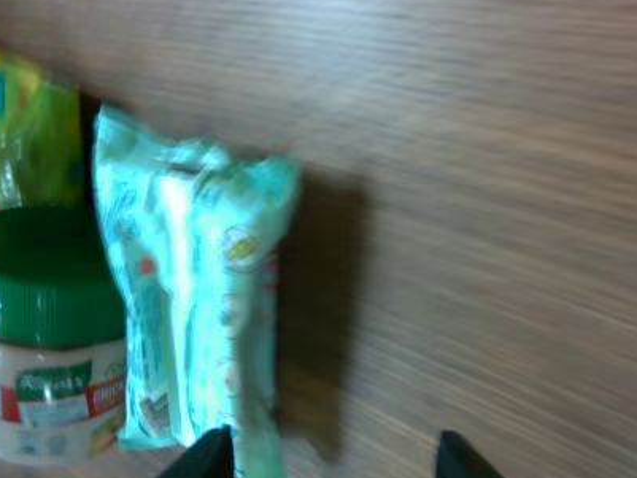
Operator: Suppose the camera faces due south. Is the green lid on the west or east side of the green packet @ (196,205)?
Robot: east
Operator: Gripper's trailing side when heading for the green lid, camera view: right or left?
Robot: right
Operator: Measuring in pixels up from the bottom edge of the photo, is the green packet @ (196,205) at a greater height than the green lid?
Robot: yes
